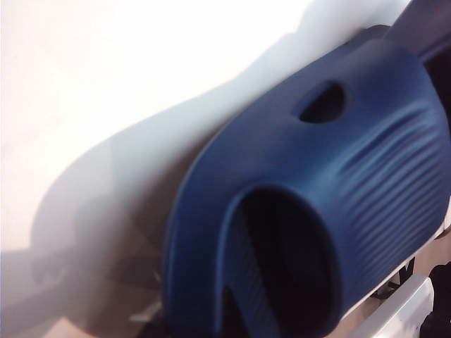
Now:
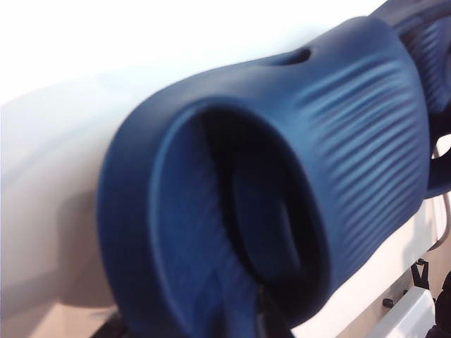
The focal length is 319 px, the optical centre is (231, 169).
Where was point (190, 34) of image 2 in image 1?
out of view
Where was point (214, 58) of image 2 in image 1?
[256, 16]
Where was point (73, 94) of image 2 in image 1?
[119, 35]
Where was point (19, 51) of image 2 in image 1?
out of view
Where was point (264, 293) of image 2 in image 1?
on the gripper
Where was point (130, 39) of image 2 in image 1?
out of view
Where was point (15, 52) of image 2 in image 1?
out of view
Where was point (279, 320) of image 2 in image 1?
on the gripper
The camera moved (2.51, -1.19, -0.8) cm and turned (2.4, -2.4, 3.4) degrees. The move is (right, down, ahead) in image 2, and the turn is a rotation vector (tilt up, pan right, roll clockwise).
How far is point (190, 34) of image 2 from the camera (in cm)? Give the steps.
In image 1: out of view, so can't triangulate
Depth ~ 16.7 cm
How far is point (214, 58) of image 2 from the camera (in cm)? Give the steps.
In image 1: (256, 16)
Lens distortion: small
Corrected for the turn = (256, 16) rotated by (-2.4, 2.4, -3.4) degrees = (260, 30)
Disparity in x = 260 - 214 = 46 px
Pixels from centre = 260 - 231 = 29 px
Depth = (focal length * move right - pixels from centre * move ahead) / disparity = (319 * 2.51 - 29 * (-0.8)) / 46 = (800.69 - (-23.2)) / 46 = 823.89 / 46 = 17.9 cm
